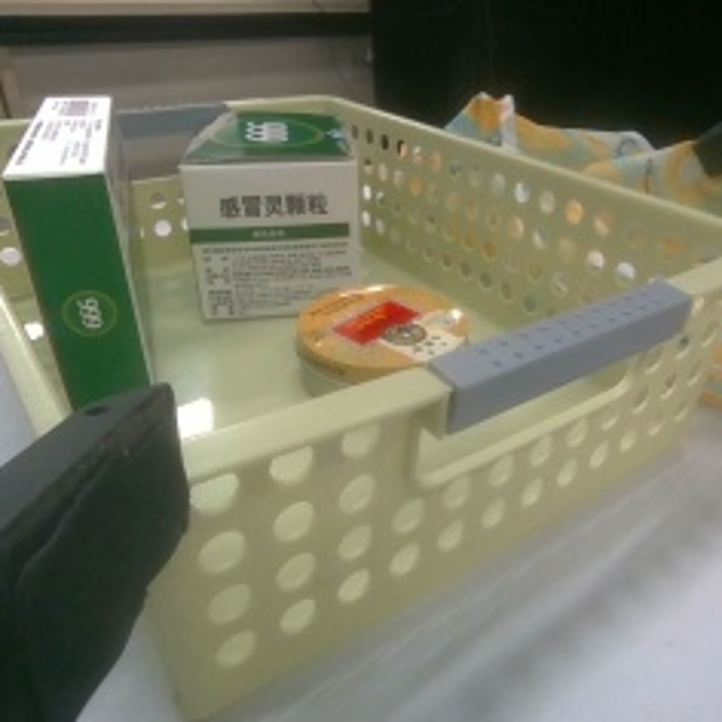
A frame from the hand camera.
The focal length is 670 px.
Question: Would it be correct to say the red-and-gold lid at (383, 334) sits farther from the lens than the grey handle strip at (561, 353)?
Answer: yes

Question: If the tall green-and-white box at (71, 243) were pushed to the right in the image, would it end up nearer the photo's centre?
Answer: yes

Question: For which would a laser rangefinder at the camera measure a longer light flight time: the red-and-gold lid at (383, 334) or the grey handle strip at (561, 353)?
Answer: the red-and-gold lid

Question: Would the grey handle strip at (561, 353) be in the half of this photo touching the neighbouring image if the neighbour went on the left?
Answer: no

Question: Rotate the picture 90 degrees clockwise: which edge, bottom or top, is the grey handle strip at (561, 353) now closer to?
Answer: bottom

